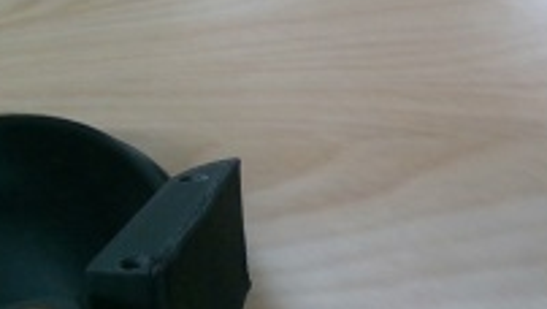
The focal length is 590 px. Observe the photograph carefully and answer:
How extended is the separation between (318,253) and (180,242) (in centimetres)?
11.5

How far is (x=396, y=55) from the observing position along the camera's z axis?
223 mm

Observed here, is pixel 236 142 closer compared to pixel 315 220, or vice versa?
pixel 315 220

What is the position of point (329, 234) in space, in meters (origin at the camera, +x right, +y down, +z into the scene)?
(0.018, 0.026, 0.191)

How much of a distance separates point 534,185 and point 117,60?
0.627ft

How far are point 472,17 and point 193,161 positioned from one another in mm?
120

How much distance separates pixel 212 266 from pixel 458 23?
0.17m

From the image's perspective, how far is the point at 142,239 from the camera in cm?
7.9

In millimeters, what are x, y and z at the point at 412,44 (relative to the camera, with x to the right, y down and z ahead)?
(54, -43, 223)

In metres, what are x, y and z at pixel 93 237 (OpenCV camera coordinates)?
(-0.056, 0.026, 0.199)

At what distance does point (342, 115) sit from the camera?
21.6cm

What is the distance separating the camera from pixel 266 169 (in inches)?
8.46

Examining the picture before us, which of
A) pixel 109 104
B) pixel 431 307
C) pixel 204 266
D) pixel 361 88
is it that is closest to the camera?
pixel 204 266

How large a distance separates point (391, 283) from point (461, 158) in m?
0.05

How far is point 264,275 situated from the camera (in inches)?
7.53

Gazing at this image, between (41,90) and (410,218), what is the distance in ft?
0.61

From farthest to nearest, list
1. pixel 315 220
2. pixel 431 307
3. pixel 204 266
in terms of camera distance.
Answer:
pixel 315 220 → pixel 431 307 → pixel 204 266

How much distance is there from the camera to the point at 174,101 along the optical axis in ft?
0.83

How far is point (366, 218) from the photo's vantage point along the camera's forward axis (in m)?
0.19

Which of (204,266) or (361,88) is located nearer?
(204,266)

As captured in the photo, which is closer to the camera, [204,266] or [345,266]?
[204,266]

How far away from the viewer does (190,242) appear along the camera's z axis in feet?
0.26

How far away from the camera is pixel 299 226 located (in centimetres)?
19.7
